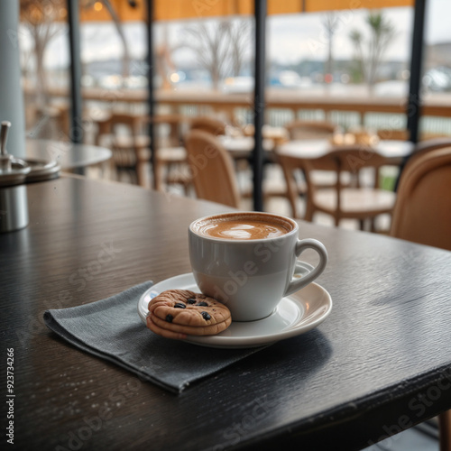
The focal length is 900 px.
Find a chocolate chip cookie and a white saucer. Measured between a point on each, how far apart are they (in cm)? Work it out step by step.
Chocolate chip cookie: at (187, 314), depth ≈ 65.8 cm
White saucer: at (259, 330), depth ≈ 69.6 cm
Offset across the image ≈ 5.7 cm
Depth offset = 69.6 − 65.8 = 3.8 cm
Straight-line distance = √(offset across the image² + depth offset²) = √(5.7² + 3.8²) = 6.9 cm
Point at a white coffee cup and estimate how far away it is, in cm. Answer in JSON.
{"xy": [250, 261], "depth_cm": 69.6}
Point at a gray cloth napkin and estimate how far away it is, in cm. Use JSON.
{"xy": [138, 341], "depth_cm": 68.7}
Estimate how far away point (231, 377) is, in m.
0.64
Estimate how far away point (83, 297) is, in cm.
78.4
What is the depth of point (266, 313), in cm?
71.9
